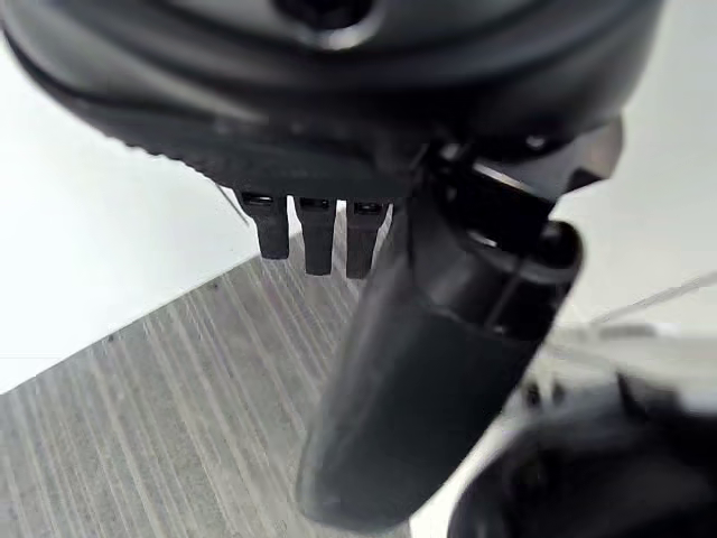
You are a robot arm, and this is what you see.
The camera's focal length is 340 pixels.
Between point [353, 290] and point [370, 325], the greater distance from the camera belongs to point [353, 290].
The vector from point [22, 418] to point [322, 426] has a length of 0.92 meters.
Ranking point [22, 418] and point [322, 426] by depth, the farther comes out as point [22, 418].
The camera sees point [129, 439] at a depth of 0.64 meters.
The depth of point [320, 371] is 0.67 meters.
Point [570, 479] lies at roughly 0.08 meters from the camera.
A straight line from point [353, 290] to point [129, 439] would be 0.51 meters long.
